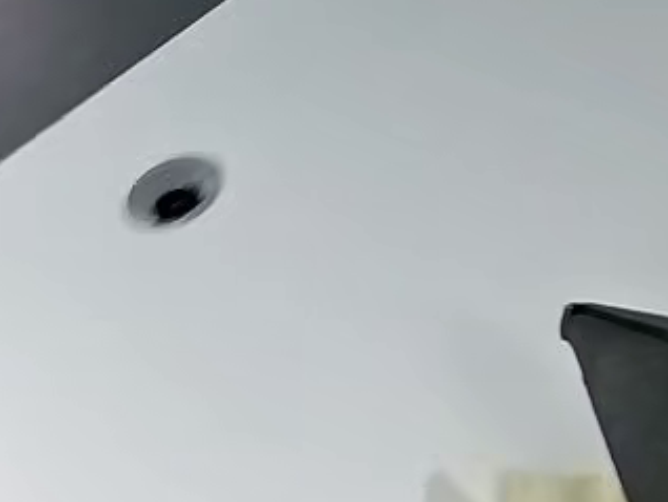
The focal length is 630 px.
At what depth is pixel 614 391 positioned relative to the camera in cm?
9.0

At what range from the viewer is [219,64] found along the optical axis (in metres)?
0.461

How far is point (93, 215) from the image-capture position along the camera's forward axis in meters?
0.395

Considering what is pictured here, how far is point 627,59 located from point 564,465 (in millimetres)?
240

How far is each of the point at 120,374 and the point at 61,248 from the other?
110 millimetres

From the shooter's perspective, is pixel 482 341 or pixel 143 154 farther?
pixel 143 154

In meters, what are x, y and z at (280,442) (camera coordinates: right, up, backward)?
(-0.023, -0.083, -0.269)

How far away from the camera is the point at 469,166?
13.76 inches

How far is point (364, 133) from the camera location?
1.268ft

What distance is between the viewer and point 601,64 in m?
0.373

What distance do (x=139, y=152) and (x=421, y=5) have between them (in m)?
0.212

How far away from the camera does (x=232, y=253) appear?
1.149ft

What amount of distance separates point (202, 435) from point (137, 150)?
220 millimetres

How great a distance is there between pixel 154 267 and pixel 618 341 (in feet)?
0.992

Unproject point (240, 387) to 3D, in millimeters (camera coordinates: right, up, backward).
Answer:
(-44, -64, -292)

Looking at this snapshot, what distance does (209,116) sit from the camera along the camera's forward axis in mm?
429

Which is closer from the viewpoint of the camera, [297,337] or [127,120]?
[297,337]

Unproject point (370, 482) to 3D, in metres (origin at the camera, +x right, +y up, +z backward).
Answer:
(0.015, -0.093, -0.248)

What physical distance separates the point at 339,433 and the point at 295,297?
0.264 feet

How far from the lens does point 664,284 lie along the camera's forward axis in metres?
0.277

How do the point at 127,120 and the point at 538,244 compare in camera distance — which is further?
the point at 127,120
